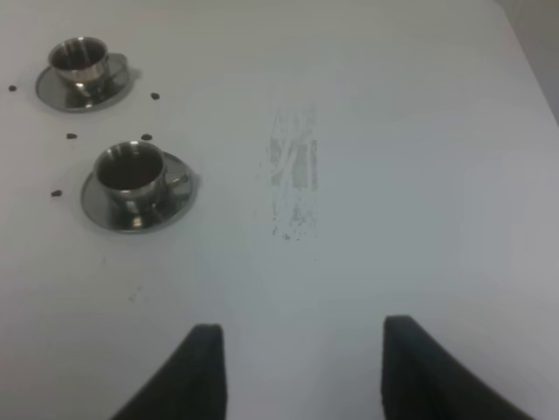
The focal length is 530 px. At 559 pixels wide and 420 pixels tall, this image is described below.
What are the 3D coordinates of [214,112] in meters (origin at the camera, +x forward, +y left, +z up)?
(0.526, 0.066, 0.097)

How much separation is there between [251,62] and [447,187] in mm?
250

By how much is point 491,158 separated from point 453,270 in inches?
5.44

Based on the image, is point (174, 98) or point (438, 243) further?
point (174, 98)

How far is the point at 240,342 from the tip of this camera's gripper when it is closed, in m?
0.26

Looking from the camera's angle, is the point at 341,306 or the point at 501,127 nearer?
the point at 341,306

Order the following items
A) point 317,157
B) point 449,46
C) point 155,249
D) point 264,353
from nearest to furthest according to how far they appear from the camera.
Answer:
point 264,353
point 155,249
point 317,157
point 449,46

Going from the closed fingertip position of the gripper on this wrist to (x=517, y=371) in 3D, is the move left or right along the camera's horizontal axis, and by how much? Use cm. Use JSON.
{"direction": "right", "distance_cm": 16.1}

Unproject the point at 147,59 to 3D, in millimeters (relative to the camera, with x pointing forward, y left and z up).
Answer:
(575, 144, 162)

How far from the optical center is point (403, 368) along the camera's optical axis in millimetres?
101

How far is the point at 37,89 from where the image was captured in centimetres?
52.8

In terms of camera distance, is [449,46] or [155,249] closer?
[155,249]

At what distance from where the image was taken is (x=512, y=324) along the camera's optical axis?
39.4 centimetres

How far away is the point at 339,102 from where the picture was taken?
1.783 ft

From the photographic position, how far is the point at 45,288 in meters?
0.39

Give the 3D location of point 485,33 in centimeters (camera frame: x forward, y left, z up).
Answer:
(63.4, -24.0, 20.9)

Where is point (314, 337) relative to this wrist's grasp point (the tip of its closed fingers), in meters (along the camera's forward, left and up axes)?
(0.259, -0.021, -0.060)

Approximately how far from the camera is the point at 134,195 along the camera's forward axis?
1.346 feet

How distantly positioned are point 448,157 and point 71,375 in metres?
0.36

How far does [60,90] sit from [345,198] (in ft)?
0.97

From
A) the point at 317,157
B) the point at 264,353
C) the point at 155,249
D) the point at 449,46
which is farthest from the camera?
the point at 449,46

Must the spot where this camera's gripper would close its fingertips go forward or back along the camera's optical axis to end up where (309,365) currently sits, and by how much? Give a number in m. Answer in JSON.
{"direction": "forward", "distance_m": 0.246}

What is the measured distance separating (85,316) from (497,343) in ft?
0.96

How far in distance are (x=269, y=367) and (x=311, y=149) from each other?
0.22 metres

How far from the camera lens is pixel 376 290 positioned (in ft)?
1.33

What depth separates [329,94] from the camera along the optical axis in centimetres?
55.2

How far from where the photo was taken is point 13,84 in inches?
21.16
